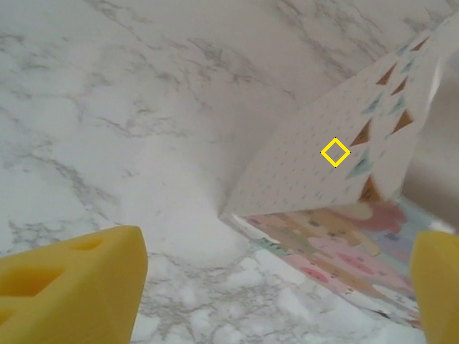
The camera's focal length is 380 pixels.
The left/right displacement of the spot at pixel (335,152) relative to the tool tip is 2.9 centimetres to the right.
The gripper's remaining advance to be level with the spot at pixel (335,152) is 10.1 centimetres.
